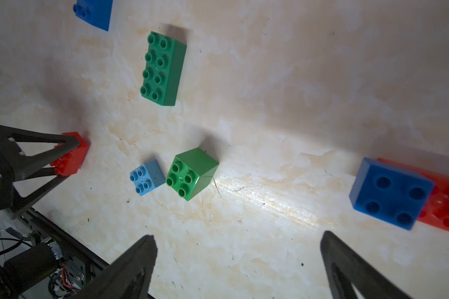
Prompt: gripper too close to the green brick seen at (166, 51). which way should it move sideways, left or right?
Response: right

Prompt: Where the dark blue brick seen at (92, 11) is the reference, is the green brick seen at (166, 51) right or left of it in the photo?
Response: right

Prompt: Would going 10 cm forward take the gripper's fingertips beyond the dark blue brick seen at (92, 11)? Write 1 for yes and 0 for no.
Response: 0

